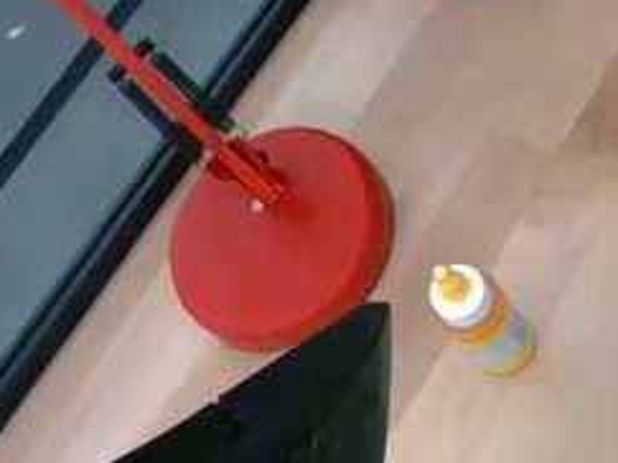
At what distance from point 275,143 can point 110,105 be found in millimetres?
1581

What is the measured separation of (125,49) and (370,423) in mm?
422

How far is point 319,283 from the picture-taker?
499 millimetres

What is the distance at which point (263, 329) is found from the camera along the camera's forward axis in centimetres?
50.4

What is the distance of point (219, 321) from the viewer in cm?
51.9

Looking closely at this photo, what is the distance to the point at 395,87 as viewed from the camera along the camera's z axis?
565 millimetres

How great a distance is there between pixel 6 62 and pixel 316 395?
2.39m

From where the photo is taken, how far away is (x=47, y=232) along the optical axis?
6.464 ft

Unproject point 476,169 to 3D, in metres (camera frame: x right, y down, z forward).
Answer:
(0.106, -0.039, 0.511)

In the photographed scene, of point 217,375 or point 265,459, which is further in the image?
point 217,375

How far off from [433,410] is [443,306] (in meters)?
0.10

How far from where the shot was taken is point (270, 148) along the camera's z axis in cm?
55.6

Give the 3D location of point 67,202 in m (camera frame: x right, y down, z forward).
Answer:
(-0.528, -0.068, 1.985)

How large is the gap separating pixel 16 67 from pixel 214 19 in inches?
22.76

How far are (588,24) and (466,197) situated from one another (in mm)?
144

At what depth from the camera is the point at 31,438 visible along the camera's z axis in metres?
0.58

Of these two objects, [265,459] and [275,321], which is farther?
[275,321]

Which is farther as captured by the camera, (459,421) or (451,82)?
(451,82)

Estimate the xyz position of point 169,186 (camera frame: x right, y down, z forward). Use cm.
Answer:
(-9.5, -3.2, 61.1)

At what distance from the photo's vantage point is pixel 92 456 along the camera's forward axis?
55.1 centimetres

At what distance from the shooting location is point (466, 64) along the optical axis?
21.52 inches

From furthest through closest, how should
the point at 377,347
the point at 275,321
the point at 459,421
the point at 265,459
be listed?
the point at 275,321 → the point at 459,421 → the point at 377,347 → the point at 265,459

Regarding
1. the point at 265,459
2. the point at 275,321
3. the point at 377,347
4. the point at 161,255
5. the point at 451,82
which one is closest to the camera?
the point at 265,459
